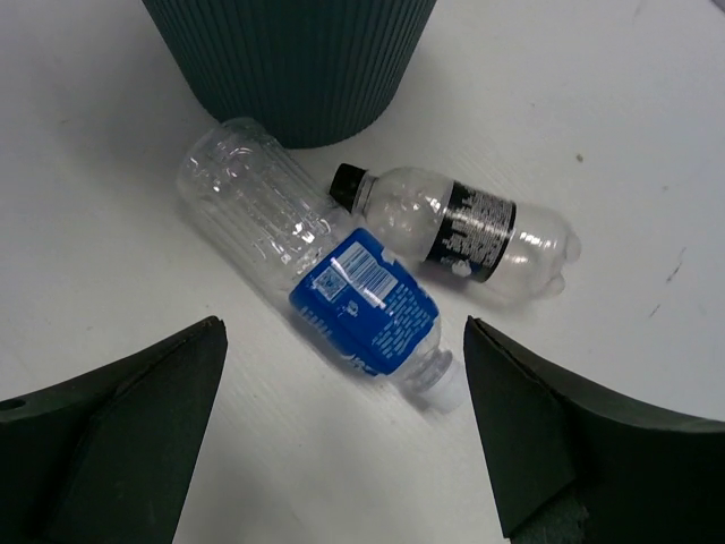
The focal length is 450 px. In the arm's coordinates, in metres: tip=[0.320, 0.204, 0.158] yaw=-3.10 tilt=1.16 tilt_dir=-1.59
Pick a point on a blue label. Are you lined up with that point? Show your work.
Blue label: pixel (358, 297)
Where the gripper would land if lowered straight down: (325, 362)
Offset right in the picture: about 0.014 m
Offset up in the picture: about 0.029 m
Picture right, in the arm's axes = (cos(yaw), sin(yaw)) = (cos(-3.10), sin(-3.10)) = (-0.999, -0.042)
Picture up, in the arm's axes = (-sin(yaw), cos(yaw)) = (0.042, -0.999)
Move = offset right * picture right + offset up * picture up = 0.014 * (-0.999, -0.042) + 0.029 * (0.042, -0.999) = (-0.013, -0.030) m
New position = tip + move = (0.320, 0.204) + (-0.013, -0.030) = (0.307, 0.174) m
Length of the move = sqrt((-0.013)^2 + (-0.030)^2) = 0.033 m
Lined up (within 0.02 m)? 0.033 >= 0.02, so no
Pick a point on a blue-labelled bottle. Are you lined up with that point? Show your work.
Blue-labelled bottle: pixel (292, 243)
Where the gripper would land if lowered straight down: (325, 362)
Offset right in the picture: about -0.022 m
Offset up in the picture: about 0.060 m
Picture right, in the arm's axes = (cos(yaw), sin(yaw)) = (cos(-3.10), sin(-3.10)) = (-0.999, -0.042)
Picture up, in the arm's axes = (-sin(yaw), cos(yaw)) = (0.042, -0.999)
Move = offset right * picture right + offset up * picture up = -0.022 * (-0.999, -0.042) + 0.060 * (0.042, -0.999) = (0.024, -0.059) m
New position = tip + move = (0.320, 0.204) + (0.024, -0.059) = (0.344, 0.145) m
Length of the move = sqrt(0.024^2 + (-0.059)^2) = 0.064 m
Lined up (within 0.02 m)? 0.064 >= 0.02, so no
